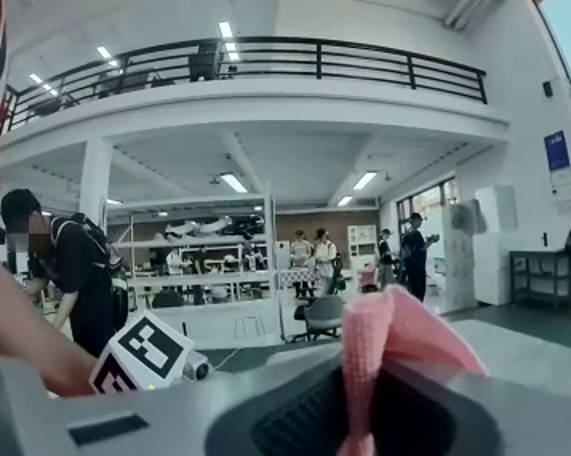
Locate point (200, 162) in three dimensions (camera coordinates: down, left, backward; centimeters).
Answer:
(-116.0, 155.8, -444.2)

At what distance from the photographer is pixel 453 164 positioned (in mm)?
3715

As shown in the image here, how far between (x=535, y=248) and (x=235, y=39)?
4838 mm

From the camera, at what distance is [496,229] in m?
2.440

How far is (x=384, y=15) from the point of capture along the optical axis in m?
2.971

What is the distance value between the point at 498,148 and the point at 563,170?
121.7 centimetres

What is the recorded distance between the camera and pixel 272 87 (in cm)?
250.4

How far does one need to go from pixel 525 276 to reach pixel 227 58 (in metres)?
4.916

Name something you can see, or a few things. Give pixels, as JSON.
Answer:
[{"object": "pink cloth", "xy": [375, 362]}]

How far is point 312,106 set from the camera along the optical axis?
2536mm

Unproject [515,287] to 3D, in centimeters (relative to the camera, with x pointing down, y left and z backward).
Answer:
(81.4, -294.0, -215.1)

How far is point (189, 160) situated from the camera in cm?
433.3

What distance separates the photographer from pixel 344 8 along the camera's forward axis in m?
3.021

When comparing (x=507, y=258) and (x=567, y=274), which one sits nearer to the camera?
(x=567, y=274)

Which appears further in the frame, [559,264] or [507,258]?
[507,258]

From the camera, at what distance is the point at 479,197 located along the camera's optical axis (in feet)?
9.106

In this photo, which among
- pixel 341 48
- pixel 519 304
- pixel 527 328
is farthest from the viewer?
pixel 341 48

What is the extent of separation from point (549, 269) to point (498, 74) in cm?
305.7
